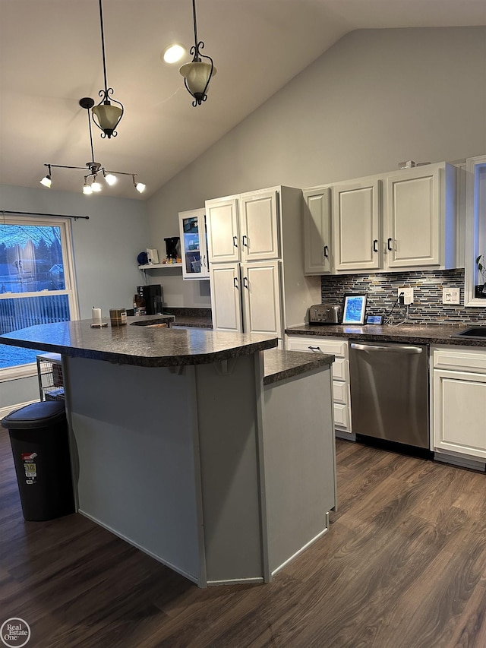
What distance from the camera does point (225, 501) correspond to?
77.4 inches

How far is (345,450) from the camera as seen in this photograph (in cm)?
341

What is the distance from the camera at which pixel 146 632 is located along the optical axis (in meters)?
1.75

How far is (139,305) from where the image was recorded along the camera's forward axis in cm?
557

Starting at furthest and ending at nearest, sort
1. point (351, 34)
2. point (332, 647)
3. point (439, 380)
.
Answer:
1. point (351, 34)
2. point (439, 380)
3. point (332, 647)

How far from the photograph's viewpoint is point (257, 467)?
196 cm

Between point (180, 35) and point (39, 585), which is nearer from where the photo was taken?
point (39, 585)

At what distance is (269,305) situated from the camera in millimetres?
3924

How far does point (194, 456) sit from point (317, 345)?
1.95 meters

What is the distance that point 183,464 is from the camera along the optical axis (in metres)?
1.98

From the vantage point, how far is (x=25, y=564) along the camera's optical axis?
2203 millimetres

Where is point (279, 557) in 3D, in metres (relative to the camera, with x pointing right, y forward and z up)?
(0.17, 2.08, -1.07)

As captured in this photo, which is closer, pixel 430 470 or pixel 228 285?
pixel 430 470

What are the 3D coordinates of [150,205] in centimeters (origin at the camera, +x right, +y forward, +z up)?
(-116, 570, 149)

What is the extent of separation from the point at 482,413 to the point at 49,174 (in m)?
4.22

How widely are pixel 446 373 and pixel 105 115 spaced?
8.38ft

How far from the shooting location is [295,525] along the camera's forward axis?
2162mm

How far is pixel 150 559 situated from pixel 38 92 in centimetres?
328

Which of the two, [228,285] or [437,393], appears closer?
[437,393]

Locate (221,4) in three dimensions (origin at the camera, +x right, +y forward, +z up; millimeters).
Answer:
(-146, 3076, 2158)

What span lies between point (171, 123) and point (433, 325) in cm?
296

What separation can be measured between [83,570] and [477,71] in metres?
3.90

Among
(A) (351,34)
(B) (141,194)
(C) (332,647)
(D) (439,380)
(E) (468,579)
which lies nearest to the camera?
(C) (332,647)
